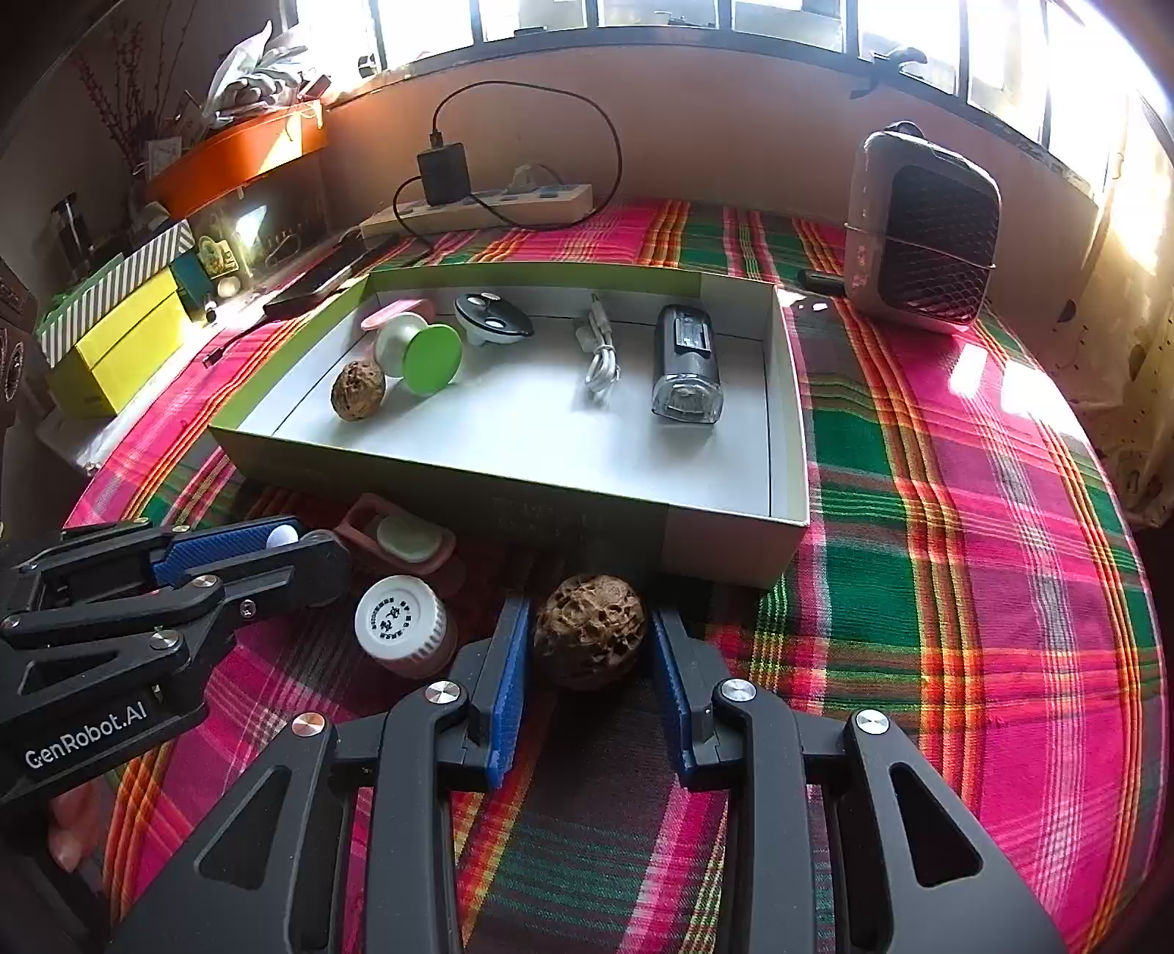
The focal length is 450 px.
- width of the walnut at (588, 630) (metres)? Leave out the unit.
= 0.027
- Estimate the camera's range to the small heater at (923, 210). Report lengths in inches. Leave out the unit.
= 6.7
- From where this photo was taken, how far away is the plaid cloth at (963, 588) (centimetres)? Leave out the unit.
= 12.2
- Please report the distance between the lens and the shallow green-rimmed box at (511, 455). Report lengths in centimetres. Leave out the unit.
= 17.5
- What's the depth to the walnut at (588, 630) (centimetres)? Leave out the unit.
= 10.1
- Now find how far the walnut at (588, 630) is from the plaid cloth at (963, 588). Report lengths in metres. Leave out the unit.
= 0.143
